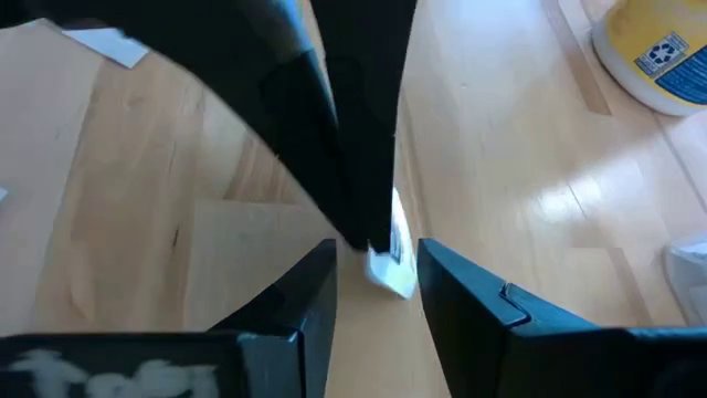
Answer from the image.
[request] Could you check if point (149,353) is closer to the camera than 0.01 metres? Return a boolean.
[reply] false
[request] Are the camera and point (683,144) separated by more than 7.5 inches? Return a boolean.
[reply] true
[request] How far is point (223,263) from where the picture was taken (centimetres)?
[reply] 13 centimetres
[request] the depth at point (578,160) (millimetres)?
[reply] 217 millimetres
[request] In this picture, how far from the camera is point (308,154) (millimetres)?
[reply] 77 millimetres
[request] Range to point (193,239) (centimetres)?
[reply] 13 centimetres
